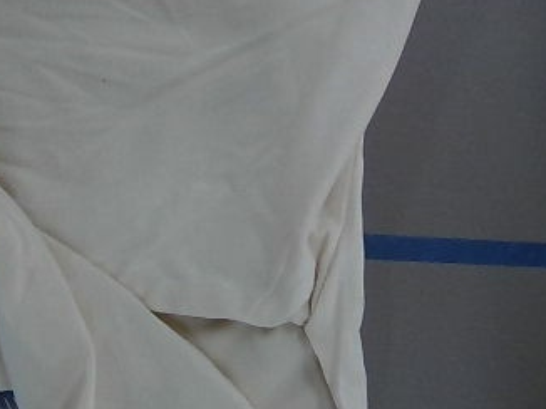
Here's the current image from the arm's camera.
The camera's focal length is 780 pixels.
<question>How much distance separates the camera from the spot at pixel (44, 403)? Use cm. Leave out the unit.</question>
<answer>27.3</answer>
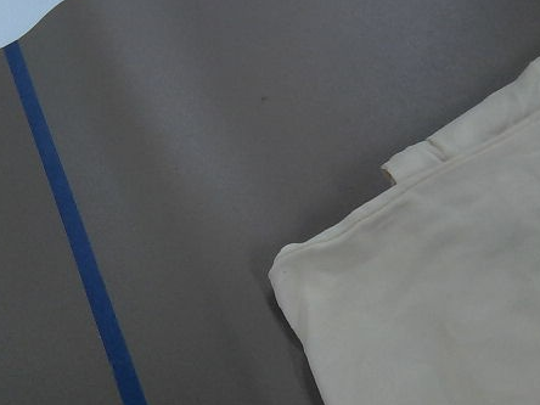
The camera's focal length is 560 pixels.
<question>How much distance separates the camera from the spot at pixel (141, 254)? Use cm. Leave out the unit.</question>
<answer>28.7</answer>
